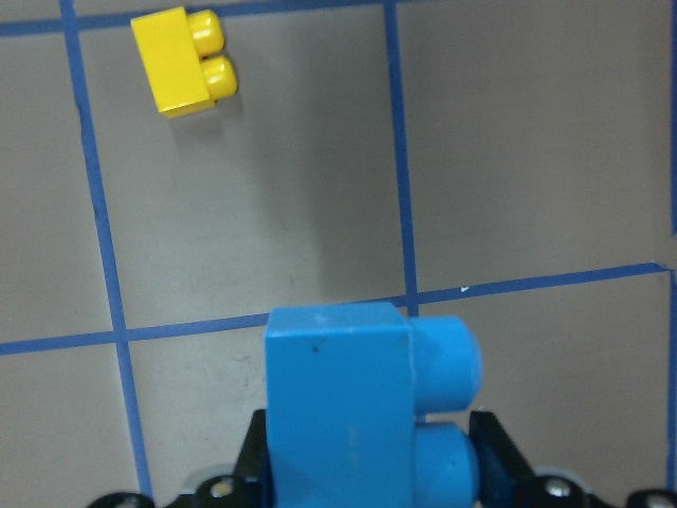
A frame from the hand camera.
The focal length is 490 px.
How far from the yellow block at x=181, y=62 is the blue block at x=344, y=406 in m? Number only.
0.309
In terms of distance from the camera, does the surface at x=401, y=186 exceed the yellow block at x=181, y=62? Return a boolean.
True
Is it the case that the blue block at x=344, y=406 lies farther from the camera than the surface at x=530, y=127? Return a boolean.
False
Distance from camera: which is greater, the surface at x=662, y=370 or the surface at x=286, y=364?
surface at x=662, y=370
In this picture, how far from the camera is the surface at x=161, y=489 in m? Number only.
0.419
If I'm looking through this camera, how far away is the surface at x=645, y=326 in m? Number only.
0.441
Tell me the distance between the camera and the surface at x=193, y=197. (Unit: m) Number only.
0.388
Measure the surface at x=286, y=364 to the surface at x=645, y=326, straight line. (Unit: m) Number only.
0.433
